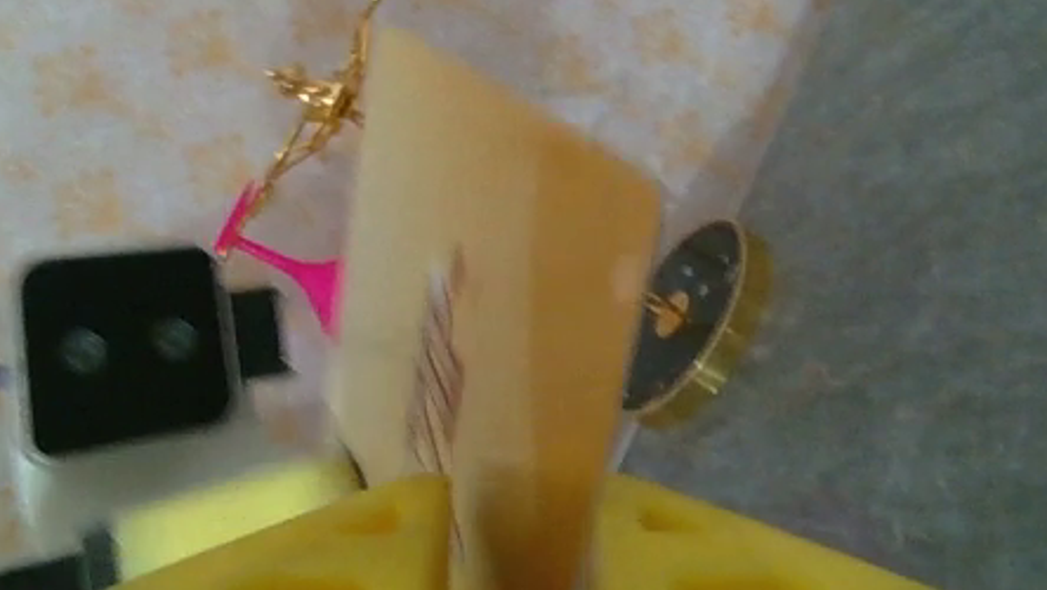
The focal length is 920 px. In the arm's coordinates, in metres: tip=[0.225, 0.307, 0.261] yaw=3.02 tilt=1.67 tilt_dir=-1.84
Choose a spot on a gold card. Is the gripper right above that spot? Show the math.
Gold card: pixel (501, 237)
Spot straight below the gripper: (522, 518)
Offset right in the image ≈ 0.024 m (as if seen from straight overhead; perspective puts the point's pixel left of the landing spot)
Offset up in the image ≈ 0.003 m
Image right, in the arm's axes = (cos(yaw), sin(yaw)) = (cos(3.02), sin(3.02)) = (-0.993, 0.121)
Image up, in the arm's axes = (-sin(yaw), cos(yaw)) = (-0.121, -0.993)
Move = offset right × image right + offset up × image up = 0.024 × (-0.993, 0.121) + 0.003 × (-0.121, -0.993) = (-0.024, 0.000) m
Target = tip + move = (0.225, 0.307) + (-0.024, 0.000) = (0.201, 0.307) m
Distance to move = √((-0.024)² + 0.000²) = 0.024 m
Lined up (within 0.02 m)? 0.024 ≥ 0.02, so no
